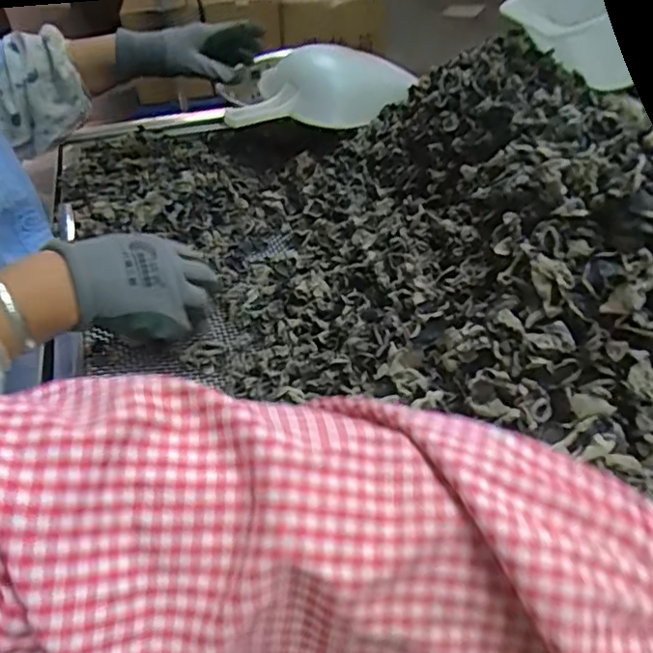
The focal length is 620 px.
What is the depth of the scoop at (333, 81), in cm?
80.8
